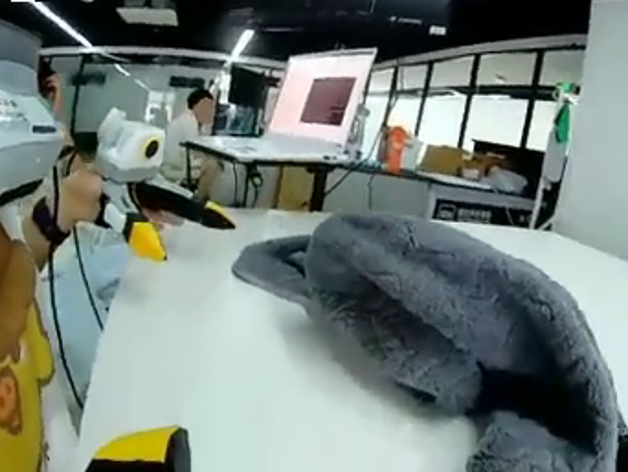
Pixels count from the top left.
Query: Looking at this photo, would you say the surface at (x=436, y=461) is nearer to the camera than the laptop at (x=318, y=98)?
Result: yes
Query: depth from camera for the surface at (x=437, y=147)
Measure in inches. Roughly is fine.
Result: roughly 119 in
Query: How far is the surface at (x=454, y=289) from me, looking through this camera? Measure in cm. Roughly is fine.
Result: roughly 24 cm
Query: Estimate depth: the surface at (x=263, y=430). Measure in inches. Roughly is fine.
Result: roughly 8 in
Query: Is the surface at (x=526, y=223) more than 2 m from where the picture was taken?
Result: yes
